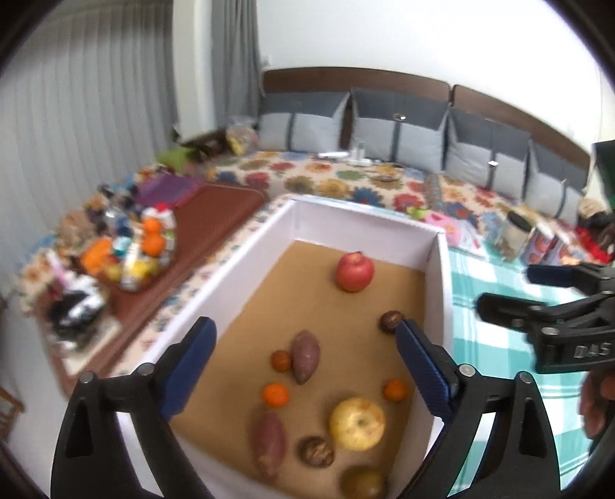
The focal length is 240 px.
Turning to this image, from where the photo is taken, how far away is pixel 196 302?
26.8 centimetres

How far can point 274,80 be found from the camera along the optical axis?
52.33 inches

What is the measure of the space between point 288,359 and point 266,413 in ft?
0.27

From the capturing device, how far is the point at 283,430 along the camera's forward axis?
0.685ft

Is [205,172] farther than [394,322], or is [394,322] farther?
[205,172]

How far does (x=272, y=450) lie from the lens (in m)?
0.19

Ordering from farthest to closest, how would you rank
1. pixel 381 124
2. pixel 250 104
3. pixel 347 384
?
pixel 250 104 → pixel 381 124 → pixel 347 384

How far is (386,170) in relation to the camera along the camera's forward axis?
1.11m

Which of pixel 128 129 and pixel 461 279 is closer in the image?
pixel 461 279

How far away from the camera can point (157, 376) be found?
0.204 feet

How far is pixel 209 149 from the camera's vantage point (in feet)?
4.18

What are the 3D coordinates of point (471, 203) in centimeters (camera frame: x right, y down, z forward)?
(76.4, -23.1, 87.3)

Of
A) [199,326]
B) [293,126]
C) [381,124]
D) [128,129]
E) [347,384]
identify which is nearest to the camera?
[199,326]

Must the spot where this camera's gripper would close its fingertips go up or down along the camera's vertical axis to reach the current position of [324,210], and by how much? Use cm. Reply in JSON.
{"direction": "up", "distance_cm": 12.0}

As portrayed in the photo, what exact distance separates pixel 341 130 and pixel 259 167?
1.894 feet

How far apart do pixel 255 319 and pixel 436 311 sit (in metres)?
0.27

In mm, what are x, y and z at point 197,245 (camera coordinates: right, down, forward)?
(-313, -25, 645)

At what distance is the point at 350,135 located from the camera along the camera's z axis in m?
1.29

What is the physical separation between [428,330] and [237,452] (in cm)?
31.0

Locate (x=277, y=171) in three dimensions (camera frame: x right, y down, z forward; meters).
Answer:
(-0.129, -0.403, 1.098)

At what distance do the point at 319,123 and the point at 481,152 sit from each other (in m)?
0.95

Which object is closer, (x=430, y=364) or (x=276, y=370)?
(x=430, y=364)

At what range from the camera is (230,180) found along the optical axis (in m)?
1.11

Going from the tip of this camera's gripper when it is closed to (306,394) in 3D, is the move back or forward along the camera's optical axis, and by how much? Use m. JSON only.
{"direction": "forward", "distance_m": 0.137}

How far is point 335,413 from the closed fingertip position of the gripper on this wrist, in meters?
0.17

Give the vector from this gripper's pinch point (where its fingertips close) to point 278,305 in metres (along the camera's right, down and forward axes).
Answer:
(-0.043, 0.050, 0.252)

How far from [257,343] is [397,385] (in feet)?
0.67
